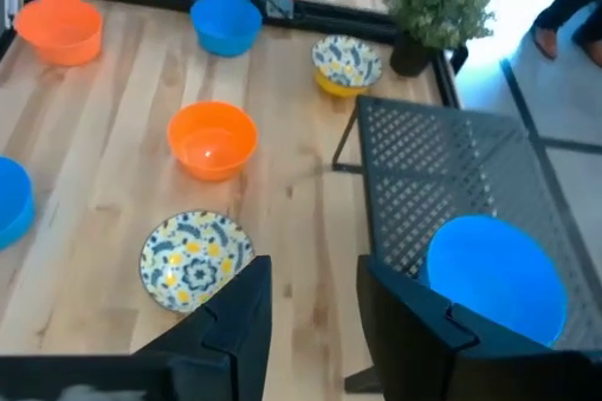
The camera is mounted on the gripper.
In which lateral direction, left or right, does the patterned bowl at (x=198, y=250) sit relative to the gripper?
Left

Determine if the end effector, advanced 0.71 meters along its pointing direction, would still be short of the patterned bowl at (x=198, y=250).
No

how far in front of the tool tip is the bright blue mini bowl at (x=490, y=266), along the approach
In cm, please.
20.6 centimeters

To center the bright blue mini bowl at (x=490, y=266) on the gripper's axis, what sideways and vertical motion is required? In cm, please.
Right: 17.0 centimeters, down: 11.0 centimeters

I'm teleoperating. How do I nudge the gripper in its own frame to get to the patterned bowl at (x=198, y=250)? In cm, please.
Left: 11.8 centimeters, down: 15.0 centimeters, forward: 32.0 centimeters

